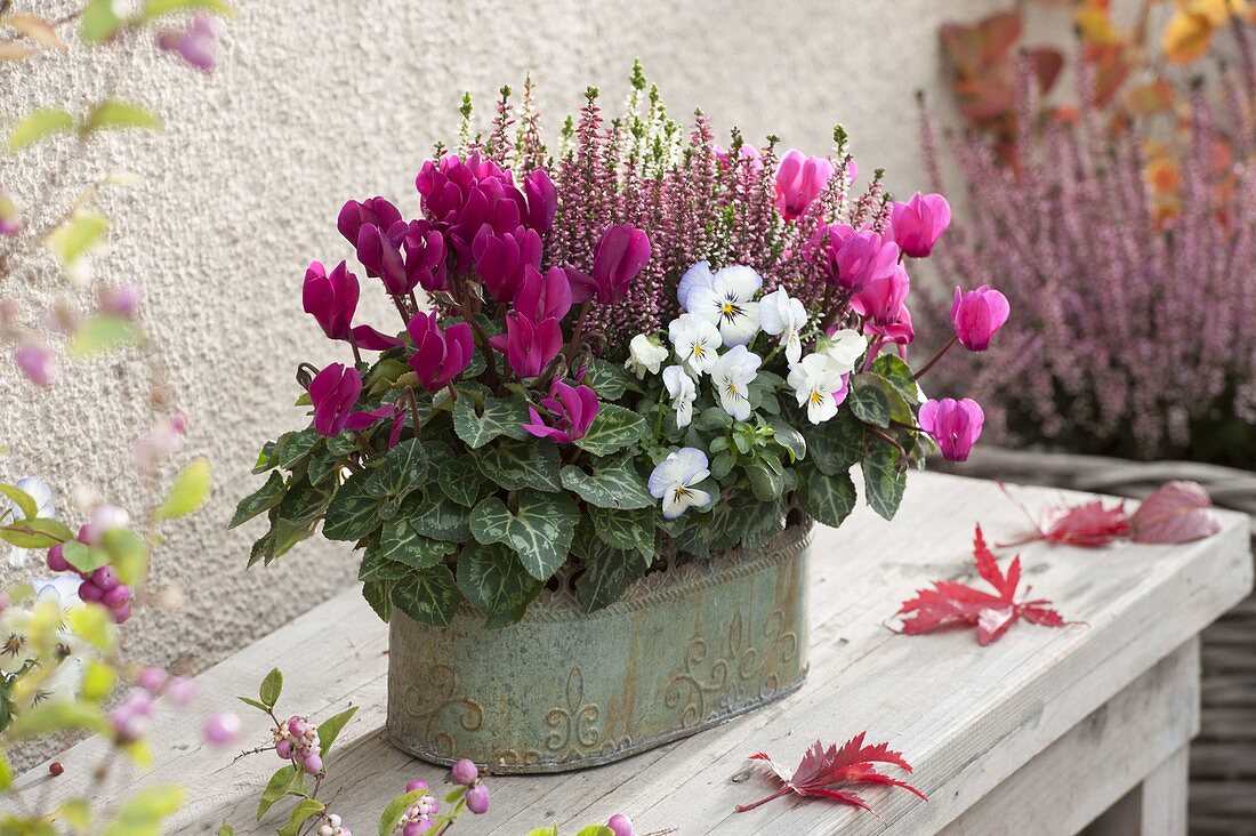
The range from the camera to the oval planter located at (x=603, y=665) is 121 cm.
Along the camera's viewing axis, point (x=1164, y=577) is 152 cm out.
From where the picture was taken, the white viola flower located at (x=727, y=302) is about 121 cm away.
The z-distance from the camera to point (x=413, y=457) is 115 cm.
